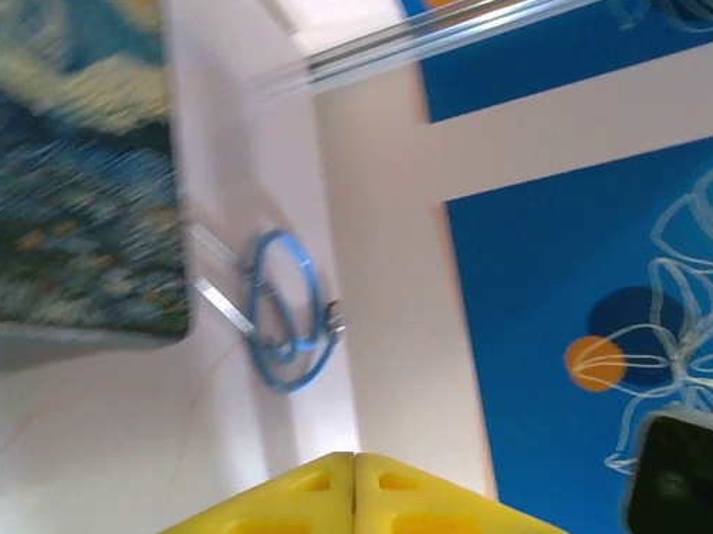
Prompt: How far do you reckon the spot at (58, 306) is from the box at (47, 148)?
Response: approximately 49 mm

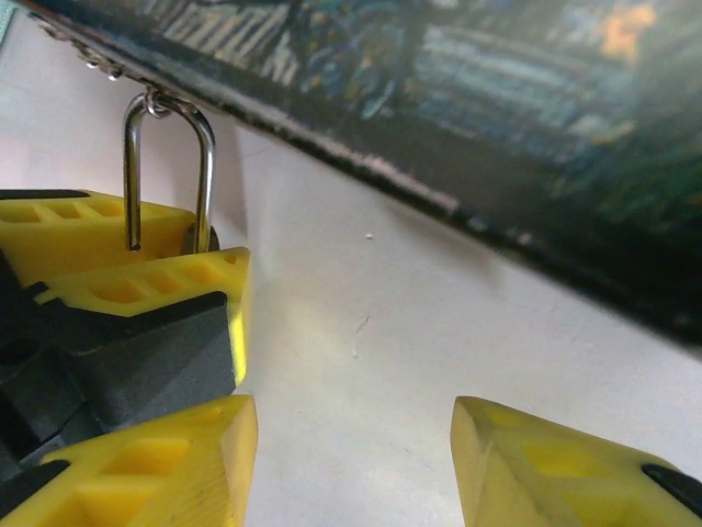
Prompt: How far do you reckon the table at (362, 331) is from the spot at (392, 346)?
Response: approximately 11 mm

